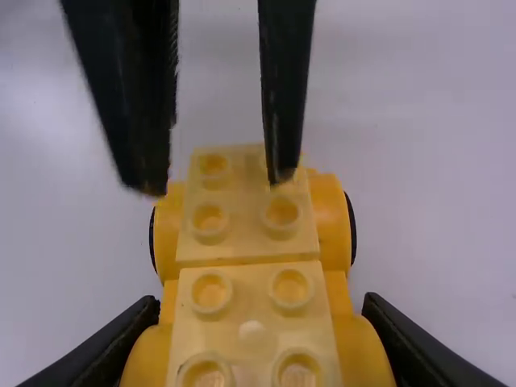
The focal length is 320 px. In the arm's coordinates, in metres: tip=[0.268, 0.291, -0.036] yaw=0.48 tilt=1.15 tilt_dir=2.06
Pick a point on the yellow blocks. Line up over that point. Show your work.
Yellow blocks: at (251, 299)
Where the gripper would land: (261, 313)
Offset right in the picture ≈ -0.001 m
Offset up in the picture ≈ -0.008 m (as if seen from straight overhead; perspective puts the point's pixel above the landing spot)
Picture right, in the arm's axes = (cos(yaw), sin(yaw)) = (cos(0.48), sin(0.48)) = (0.887, 0.462)
Picture up, in the arm's axes = (-sin(yaw), cos(yaw)) = (-0.462, 0.887)
Move = offset right × picture right + offset up × picture up = -0.001 × (0.887, 0.462) + (-0.008) × (-0.462, 0.887) = (0.003, -0.008) m
New position = tip + move = (0.268, 0.291) + (0.003, -0.008) = (0.271, 0.283) m
Distance to move = √(0.003² + (-0.008)²) = 0.009 m
Lined up before the move (within 0.02 m)? 0.009 < 0.02, so yes
